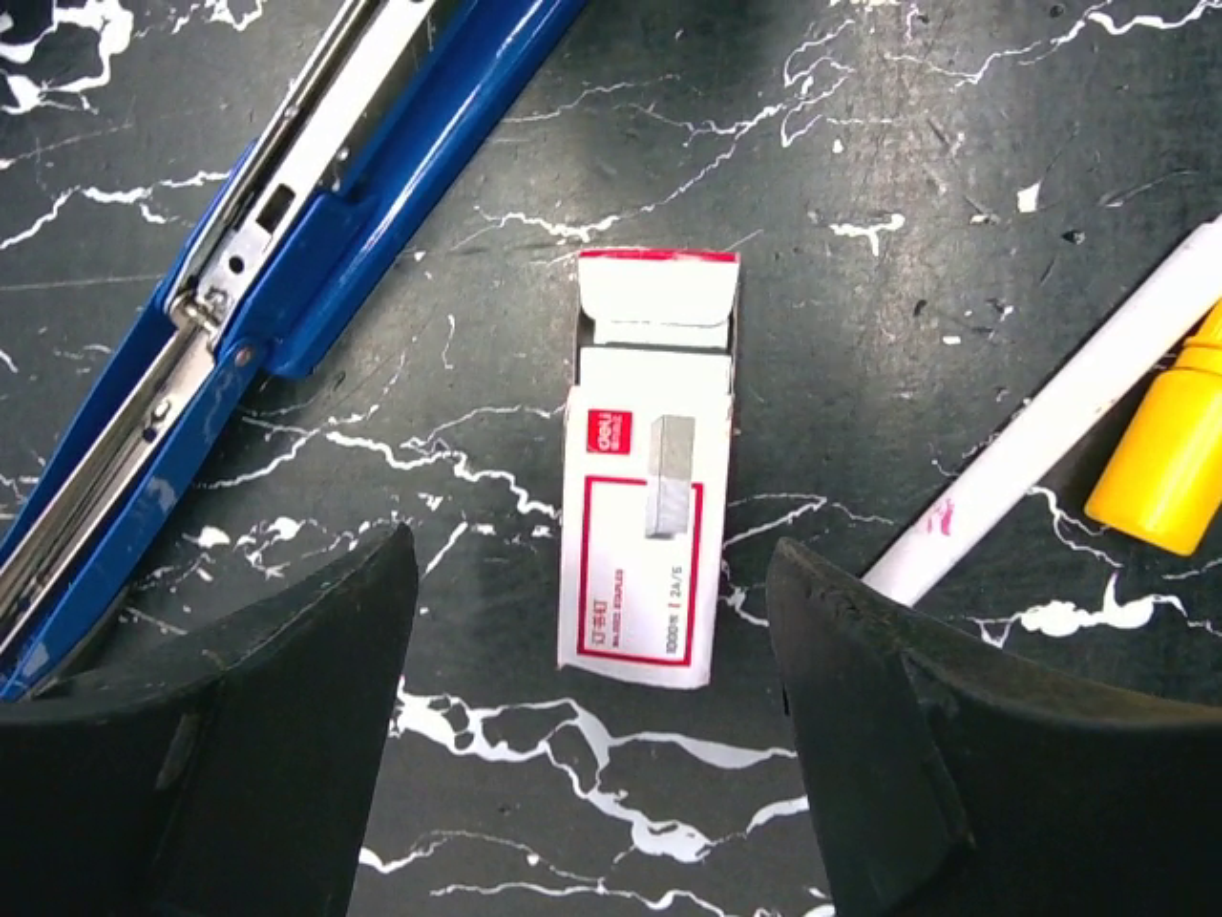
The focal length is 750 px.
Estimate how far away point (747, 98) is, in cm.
16.9
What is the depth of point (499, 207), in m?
0.180
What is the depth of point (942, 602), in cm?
17.9
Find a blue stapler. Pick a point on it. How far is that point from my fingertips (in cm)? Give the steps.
Where the fingertips would meet: at (587, 558), depth ≈ 14.9 cm
Blue stapler: at (409, 81), depth ≈ 15.7 cm
Forward = object depth - fingertip depth = 15.7 - 14.9 = 0.8 cm
Right of the fingertips ≈ -3.8 cm
Down from the fingertips ≈ -9.9 cm
Distance = √(forward² + right² + down²) = √(0.8² + (-3.8)² + (-9.9)²) = 10.6 cm
